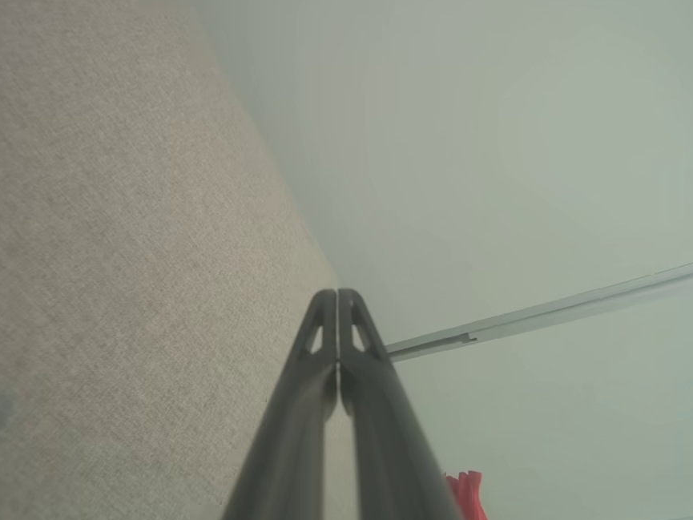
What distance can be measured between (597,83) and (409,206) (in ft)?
1.16

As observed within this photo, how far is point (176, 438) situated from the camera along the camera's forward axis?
0.601ft

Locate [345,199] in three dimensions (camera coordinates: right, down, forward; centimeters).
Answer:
(-0.3, -11.7, 76.3)

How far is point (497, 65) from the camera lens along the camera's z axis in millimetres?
624

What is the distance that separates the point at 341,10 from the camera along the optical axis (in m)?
0.60

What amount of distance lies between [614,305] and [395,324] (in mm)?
465

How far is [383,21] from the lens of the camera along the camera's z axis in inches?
23.79

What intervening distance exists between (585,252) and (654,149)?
0.21m

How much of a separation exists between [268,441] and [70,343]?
13.1 centimetres

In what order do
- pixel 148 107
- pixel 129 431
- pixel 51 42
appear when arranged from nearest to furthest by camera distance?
pixel 129 431, pixel 51 42, pixel 148 107

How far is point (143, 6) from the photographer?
28.1 cm

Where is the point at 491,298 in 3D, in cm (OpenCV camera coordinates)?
(31.7, 8.5, 86.3)

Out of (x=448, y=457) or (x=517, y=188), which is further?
(x=448, y=457)

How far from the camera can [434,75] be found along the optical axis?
64.0 centimetres

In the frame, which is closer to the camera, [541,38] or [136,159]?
[136,159]

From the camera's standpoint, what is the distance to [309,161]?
2.391 feet

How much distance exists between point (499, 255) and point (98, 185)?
75.3 centimetres

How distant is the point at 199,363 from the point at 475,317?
780 millimetres

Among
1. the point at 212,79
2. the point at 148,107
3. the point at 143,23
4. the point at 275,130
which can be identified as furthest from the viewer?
the point at 275,130

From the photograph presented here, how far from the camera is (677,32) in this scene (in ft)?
1.83

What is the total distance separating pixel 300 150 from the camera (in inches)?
28.29

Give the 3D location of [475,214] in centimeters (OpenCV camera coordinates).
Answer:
(24.6, -8.7, 76.1)

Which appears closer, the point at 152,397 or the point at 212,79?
the point at 152,397
